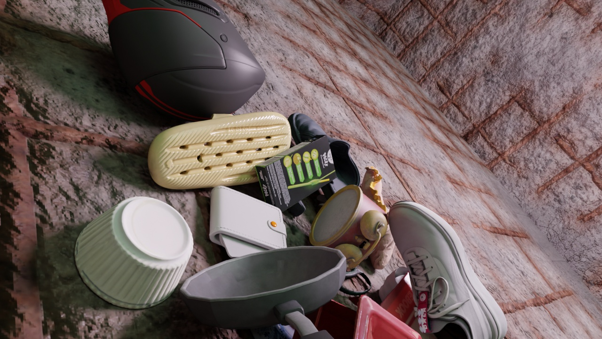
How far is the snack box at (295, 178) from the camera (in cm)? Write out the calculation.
Opposite edges: (262, 192), (332, 156)
Actual span across the line of sight ≈ 13.0 cm
Span in pixels = sqrt((332 - 262)^2 + (192 - 156)^2) = 79 px
Focal length ≈ 430 px
Depth = focal length * actual span / span in pixels = 430 * 13.0 / 79 = 70.8 cm
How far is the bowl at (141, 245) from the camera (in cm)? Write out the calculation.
Opposite edges: (74, 252), (192, 252)
Actual span across the line of sight ≈ 12.4 cm
Span in pixels = 192 - 74 = 118 px
Depth = focal length * actual span / span in pixels = 430 * 12.4 / 118 = 45.2 cm
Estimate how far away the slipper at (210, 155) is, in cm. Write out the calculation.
Opposite edges: (147, 156), (290, 145)
Actual span across the line of sight ≈ 21.7 cm
Span in pixels = sqrt((290 - 147)^2 + (156 - 145)^2) = 143 px
Depth = focal length * actual span / span in pixels = 430 * 21.7 / 143 = 65.3 cm
